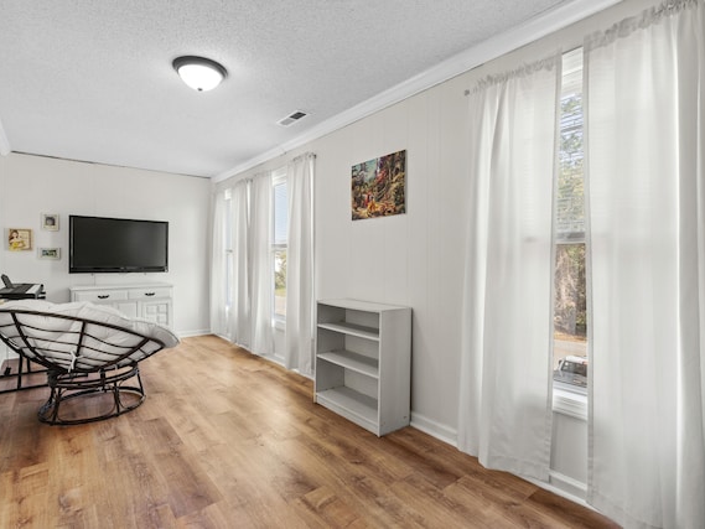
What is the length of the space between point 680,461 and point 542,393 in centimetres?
59

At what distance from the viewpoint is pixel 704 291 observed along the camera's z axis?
1.53 meters

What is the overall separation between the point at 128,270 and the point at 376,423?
426 centimetres

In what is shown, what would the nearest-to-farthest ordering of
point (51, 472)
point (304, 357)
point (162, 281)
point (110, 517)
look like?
point (110, 517)
point (51, 472)
point (304, 357)
point (162, 281)

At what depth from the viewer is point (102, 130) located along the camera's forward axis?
384 cm

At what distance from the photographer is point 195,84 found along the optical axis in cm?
259

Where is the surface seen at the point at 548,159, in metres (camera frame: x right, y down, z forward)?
(1.03, -0.55, 2.05)

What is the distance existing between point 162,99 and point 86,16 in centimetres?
106

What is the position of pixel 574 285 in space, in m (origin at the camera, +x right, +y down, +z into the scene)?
(1.15, 0.11, 2.03)

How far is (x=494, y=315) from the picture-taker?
220 cm

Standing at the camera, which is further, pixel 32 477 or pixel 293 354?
pixel 293 354

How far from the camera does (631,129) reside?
172cm

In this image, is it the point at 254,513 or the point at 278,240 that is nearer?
the point at 254,513

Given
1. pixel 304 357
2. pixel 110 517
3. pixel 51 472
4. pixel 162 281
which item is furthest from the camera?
pixel 162 281

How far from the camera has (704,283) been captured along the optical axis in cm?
153

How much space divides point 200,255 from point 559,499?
5.51 metres

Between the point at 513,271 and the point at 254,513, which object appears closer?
the point at 254,513

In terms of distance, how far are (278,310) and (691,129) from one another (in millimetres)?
3964

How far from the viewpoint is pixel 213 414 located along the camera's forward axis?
2984mm

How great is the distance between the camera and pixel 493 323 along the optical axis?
220cm

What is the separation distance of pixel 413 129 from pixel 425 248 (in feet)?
2.93

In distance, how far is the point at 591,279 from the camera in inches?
73.0

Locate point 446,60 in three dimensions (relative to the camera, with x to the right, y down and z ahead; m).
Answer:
(0.61, -1.34, 2.53)
